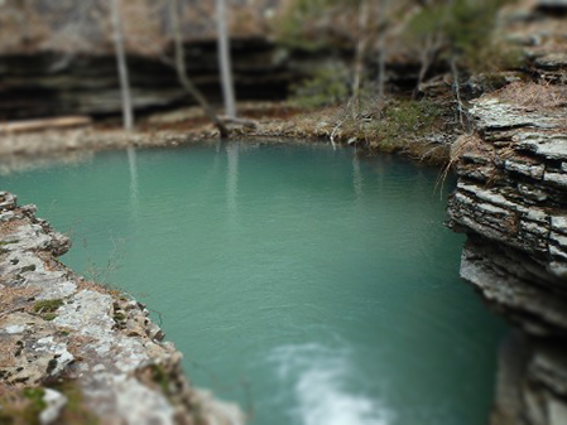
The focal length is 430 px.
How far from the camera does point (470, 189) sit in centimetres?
631

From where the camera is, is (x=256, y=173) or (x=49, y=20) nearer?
(x=256, y=173)

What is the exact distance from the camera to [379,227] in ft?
25.7

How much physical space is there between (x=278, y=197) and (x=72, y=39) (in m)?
16.6

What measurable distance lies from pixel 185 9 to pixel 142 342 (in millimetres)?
19108

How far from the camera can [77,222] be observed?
9.02 metres

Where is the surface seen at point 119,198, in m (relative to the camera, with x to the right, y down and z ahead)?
(-4.01, -0.34, 10.31)

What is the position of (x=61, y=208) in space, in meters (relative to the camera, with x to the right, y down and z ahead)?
(-5.10, -0.09, 9.64)

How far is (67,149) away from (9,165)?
222cm

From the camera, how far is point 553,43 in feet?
46.8

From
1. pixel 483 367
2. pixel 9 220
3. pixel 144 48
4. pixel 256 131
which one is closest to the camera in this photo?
pixel 483 367

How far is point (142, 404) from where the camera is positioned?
3427 millimetres

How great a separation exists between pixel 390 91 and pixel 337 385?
8.32 meters

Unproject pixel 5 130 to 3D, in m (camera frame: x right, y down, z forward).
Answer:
(-13.44, -3.97, 20.26)

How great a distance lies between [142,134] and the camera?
17.9 metres

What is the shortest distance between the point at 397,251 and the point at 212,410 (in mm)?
4481

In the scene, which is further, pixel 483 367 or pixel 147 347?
pixel 147 347

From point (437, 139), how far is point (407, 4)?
41.4ft

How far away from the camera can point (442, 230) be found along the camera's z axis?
7.59 meters

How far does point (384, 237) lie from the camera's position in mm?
7532

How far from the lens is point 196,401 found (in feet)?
11.5

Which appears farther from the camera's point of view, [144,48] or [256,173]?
[144,48]

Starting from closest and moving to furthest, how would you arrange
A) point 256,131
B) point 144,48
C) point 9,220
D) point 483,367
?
point 483,367 < point 9,220 < point 256,131 < point 144,48
